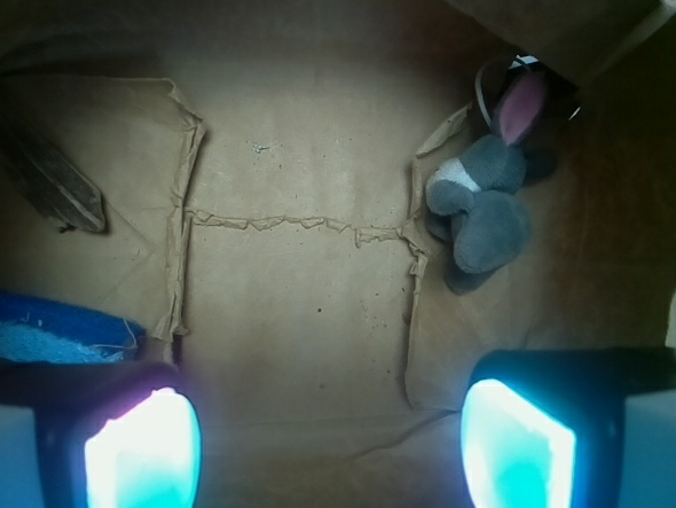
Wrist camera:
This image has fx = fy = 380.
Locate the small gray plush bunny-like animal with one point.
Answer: (x=484, y=210)
